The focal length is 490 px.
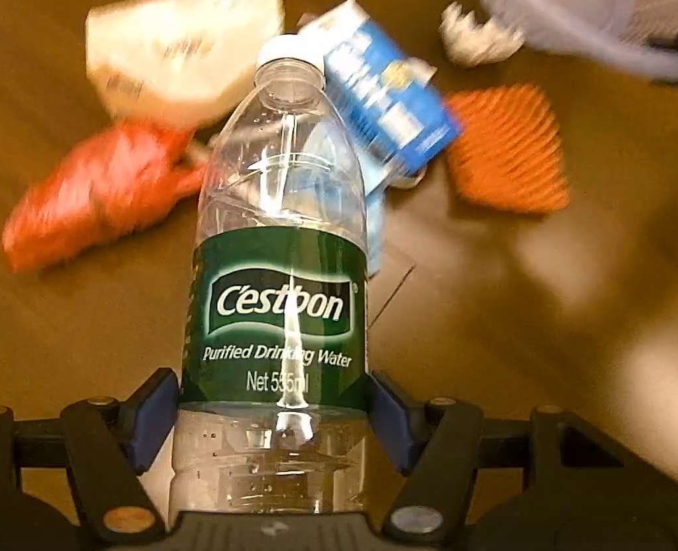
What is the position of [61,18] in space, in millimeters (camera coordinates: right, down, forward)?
(-243, -233, 349)

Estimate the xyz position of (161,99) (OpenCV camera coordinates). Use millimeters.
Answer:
(-98, -100, 254)

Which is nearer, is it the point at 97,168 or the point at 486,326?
the point at 97,168

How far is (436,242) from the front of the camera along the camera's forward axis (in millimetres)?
328

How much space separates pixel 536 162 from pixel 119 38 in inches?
11.25

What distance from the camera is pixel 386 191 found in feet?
1.089

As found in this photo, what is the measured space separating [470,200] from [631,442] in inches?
8.72

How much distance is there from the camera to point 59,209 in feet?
0.824

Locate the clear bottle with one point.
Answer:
(280, 264)

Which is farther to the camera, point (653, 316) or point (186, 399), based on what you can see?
point (653, 316)

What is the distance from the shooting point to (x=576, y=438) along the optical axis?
0.277 ft

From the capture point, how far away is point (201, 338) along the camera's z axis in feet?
0.413

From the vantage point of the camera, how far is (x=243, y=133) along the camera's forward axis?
146 millimetres

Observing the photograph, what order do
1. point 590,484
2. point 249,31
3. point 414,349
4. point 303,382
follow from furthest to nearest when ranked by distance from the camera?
point 414,349
point 249,31
point 303,382
point 590,484

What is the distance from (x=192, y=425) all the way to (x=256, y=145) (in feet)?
0.270

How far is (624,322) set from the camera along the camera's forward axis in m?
0.331

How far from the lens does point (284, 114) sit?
0.481 feet

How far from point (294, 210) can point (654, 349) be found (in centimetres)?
33.7
